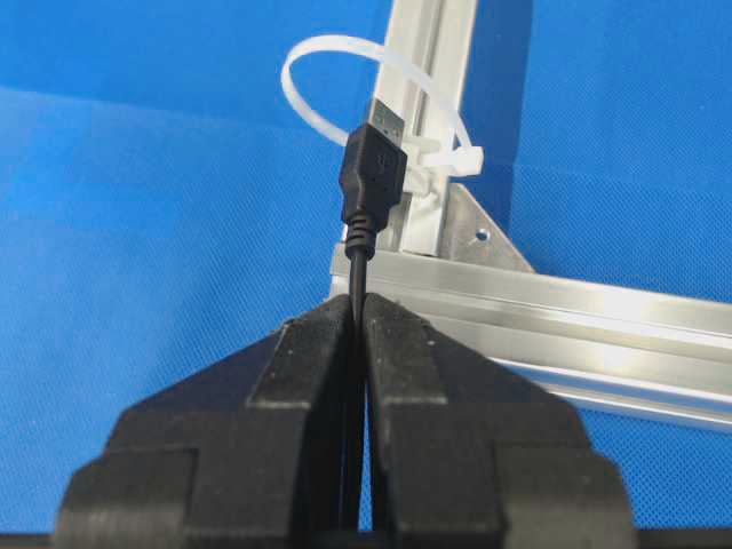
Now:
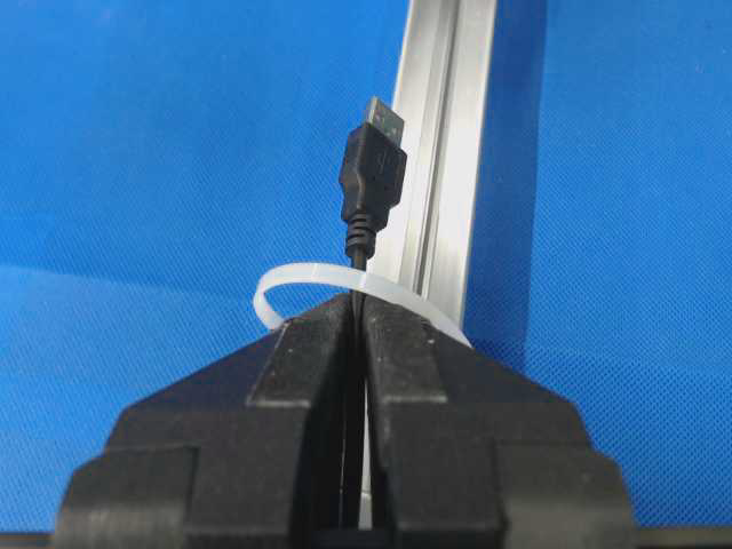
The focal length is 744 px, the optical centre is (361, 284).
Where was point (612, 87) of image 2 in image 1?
out of view
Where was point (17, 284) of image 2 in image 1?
[79, 112]
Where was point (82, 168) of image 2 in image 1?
[134, 23]
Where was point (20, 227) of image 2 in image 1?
[80, 68]
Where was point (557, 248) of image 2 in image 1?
[546, 90]
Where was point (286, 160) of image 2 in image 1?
[310, 18]
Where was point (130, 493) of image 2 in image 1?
on the gripper
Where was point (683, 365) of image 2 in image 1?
[651, 182]
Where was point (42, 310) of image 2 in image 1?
[101, 133]
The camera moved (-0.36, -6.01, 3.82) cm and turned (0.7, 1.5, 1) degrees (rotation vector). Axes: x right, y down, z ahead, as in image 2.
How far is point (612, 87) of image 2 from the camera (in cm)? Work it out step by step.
In image 1: out of view, so can't triangulate
Estimated depth ≈ 27.9 cm
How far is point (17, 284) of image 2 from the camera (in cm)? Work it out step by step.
In image 1: (79, 112)
Lens distortion: small
Corrected for the turn = (79, 112) rotated by (-0.7, -1.5, -1) degrees = (54, 125)
Disparity in y = 125 - 284 = -159 px
Pixels from centre = 125 - 284 = -159 px
Depth = (focal length * move down - pixels from centre * move ahead) / disparity = (744 * (-6.01) - (-159) * 3.82) / (-159) = (-4471.44 - (-607.38)) / (-159) = -3864.06 / (-159) = 24.3 cm
